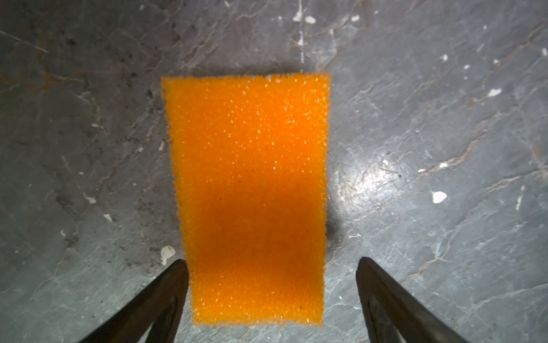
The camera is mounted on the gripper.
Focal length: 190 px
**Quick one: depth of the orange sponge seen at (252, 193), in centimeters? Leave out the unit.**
10.0

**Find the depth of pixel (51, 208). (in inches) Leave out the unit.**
4.3

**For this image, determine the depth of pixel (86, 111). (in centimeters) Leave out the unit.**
9.9

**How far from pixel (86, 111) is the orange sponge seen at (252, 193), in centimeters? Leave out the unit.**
9.5

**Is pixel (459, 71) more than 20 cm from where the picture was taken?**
No

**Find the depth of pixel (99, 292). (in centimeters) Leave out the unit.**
12.1

